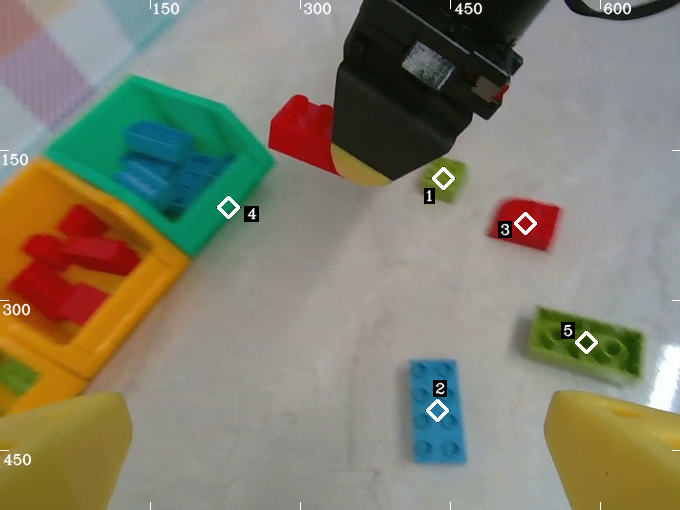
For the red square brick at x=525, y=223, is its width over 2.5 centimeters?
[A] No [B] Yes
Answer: B
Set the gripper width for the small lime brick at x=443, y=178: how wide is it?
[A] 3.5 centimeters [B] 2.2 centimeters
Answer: A
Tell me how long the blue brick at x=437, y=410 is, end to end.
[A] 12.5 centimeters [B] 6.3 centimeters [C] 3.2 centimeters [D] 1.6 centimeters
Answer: B
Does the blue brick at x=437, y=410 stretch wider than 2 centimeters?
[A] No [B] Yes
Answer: B
